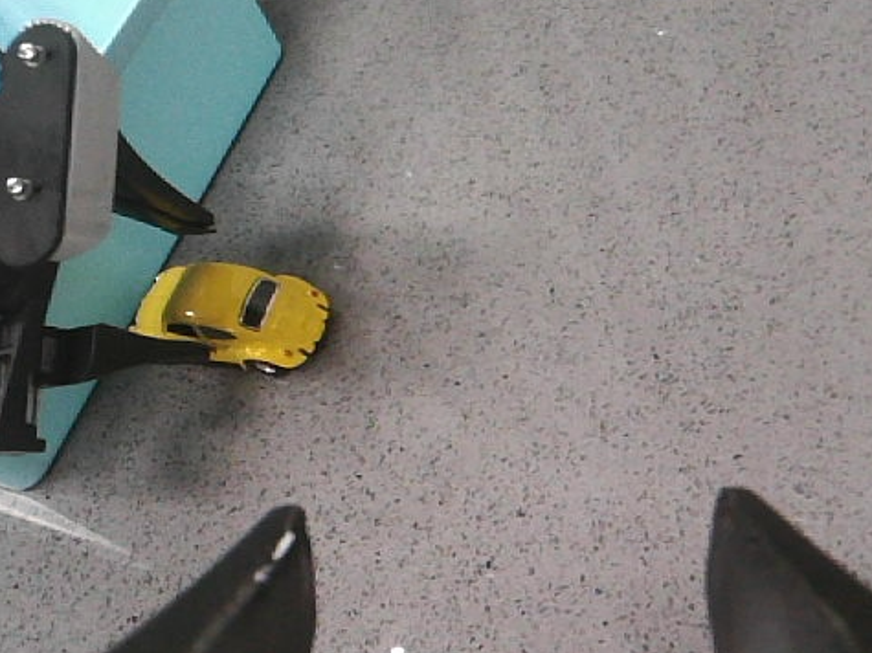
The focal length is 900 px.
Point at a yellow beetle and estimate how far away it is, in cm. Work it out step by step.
Pixel: (259, 320)
Edge pixels: (220, 362), (242, 266)
Span in the image = sqrt((242 - 220)**2 + (362 - 266)**2) = 98 px
True span ~ 4.6 cm
Depth = focal length * true span / span in the image = 900 * 4.6 / 98 = 42.2 cm
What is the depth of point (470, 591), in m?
0.345
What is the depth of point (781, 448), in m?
0.335
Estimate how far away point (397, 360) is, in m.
0.415
